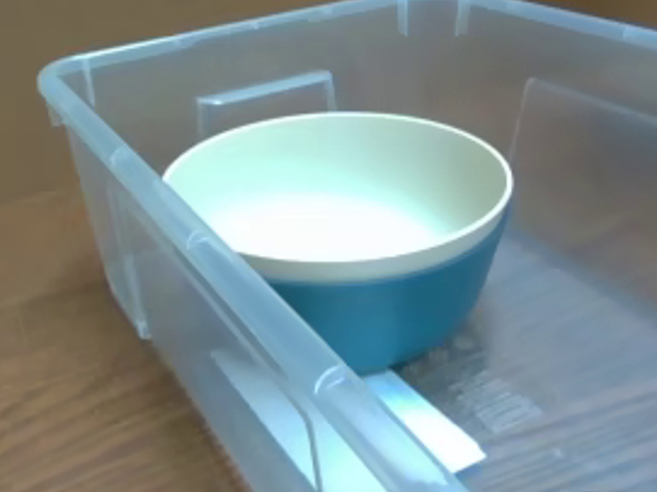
Which one is closer to the lens, the spot at (345,86) or the spot at (110,103), in this image? Return JSON.
=> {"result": "spot at (110,103)"}
So how far away from us is the spot at (507,401) in this picture in mm? Return JSON.
=> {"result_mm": 377}
Identify whichever of the spot at (558,246) and the spot at (391,488) lies farther from the camera. Return JSON.
=> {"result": "spot at (558,246)"}
